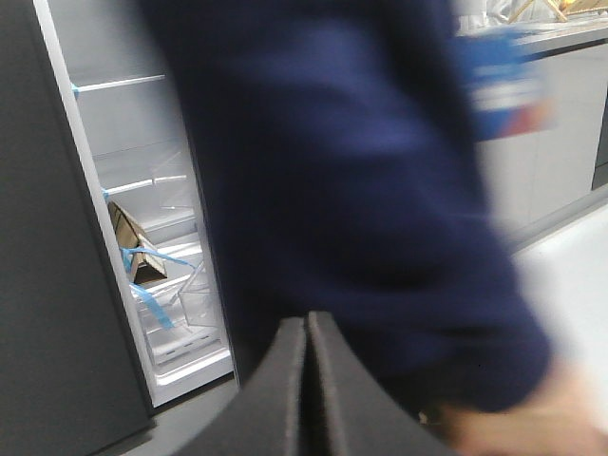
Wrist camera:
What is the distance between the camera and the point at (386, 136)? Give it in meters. 0.190 m.
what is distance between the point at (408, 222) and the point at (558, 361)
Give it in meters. 0.094 m.
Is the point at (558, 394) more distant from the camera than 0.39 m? No.
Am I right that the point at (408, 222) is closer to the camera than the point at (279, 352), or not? No.
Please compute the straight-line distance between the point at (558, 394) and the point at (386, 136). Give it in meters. 0.136 m.
